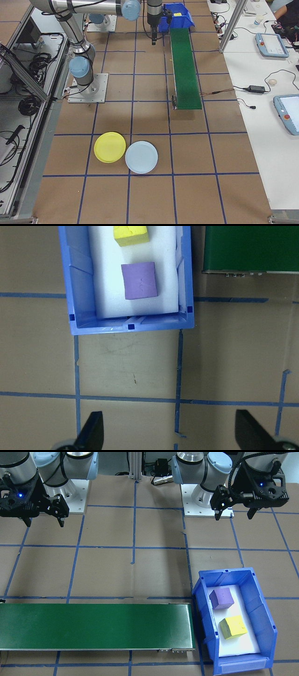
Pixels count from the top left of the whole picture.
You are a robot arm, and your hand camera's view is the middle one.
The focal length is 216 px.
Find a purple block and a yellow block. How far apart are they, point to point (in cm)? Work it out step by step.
Purple block: pixel (139, 281), depth ≈ 38.3 cm
Yellow block: pixel (131, 234), depth ≈ 37.2 cm
Difference across the image ≈ 8.0 cm
Depth difference = 38.3 - 37.2 = 1.1 cm
Straight-line distance = √(difference across the image² + depth difference²) = √(8.0² + 1.1²) = 8.1 cm
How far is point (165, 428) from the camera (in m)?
0.531
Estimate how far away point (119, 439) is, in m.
0.544
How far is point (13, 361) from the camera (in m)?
0.523
